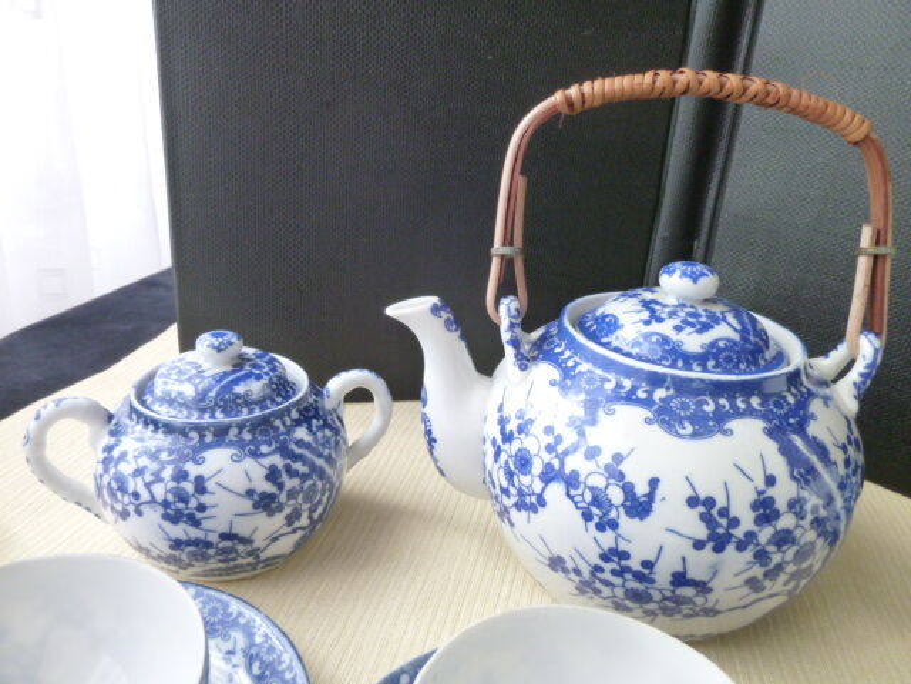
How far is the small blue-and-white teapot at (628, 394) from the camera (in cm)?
23.8
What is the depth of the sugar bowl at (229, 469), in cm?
26.2
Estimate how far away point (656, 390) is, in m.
0.172
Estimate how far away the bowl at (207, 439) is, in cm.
26.2
